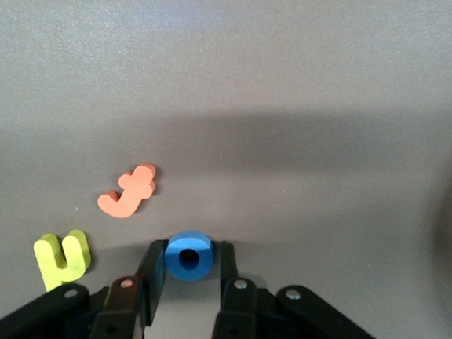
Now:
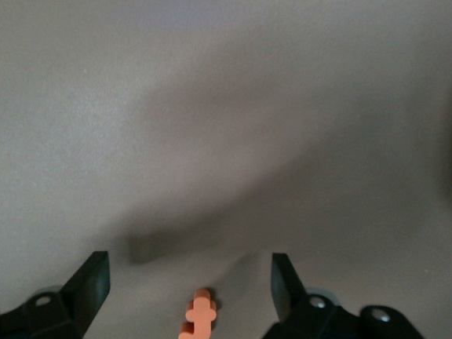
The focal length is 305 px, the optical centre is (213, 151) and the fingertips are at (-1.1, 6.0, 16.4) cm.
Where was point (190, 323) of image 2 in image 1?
[119, 191]
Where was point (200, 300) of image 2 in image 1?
[143, 169]
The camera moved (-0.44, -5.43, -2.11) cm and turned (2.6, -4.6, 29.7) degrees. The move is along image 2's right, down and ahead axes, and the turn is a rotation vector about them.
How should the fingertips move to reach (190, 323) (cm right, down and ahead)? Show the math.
Same point in image 1: (119, 191)
Lens distortion: small
With the camera's turn undone = (119, 191) rotated by (-2.6, 4.6, -29.7) degrees = (178, 239)
Shift in y = 239 − 323 = -84 px
Pixels from centre = 239 − 151 = 88 px
Depth = (focal length × move down − pixels from centre × move ahead) ÷ shift = (305 × (-5.43) − 88 × (-2.11)) ÷ (-84) = (-1656.15 − (-185.68)) ÷ (-84) = -1470.47 ÷ (-84) = 17.5 cm
Right of the camera = (x − centre x) × depth ÷ focal length = (190 − 213) × 17.5 ÷ 305 = -1.3 cm
Down from the camera = (y − centre y) × depth ÷ focal length = (323 − 151) × 17.5 ÷ 305 = 9.9 cm
From the fingertips = (right, down, depth) − fingertips = (-1.3, 9.9, 17.5) − (-1.1, 6.0, 16.4) = (-0.2, 3.9, 1.1) cm
Between the fingers? no
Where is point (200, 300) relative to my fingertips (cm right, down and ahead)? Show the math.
Same point in image 1: (143, 169)
Lens distortion: small
With the camera's turn undone = (143, 169) rotated by (-2.6, 4.6, -29.7) degrees = (188, 208)
Shift in y = 208 − 300 = -92 px
Pixels from centre = 208 − 151 = 57 px
Depth = (focal length × move down − pixels from centre × move ahead) ÷ shift = (305 × (-5.43) − 57 × (-2.11)) ÷ (-92) = (-1656.15 − (-120.27)) ÷ (-92) = -1535.88 ÷ (-92) = 16.7 cm
Right of the camera = (x − centre x) × depth ÷ focal length = (200 − 213) × 16.7 ÷ 305 = -0.7 cm
Down from the camera = (y − centre y) × depth ÷ focal length = (300 − 151) × 16.7 ÷ 305 = 8.2 cm
From the fingertips = (right, down, depth) − fingertips = (-0.7, 8.2, 16.7) − (-1.1, 6.0, 16.4) = (0.4, 2.2, 0.3) cm
Between the fingers? no
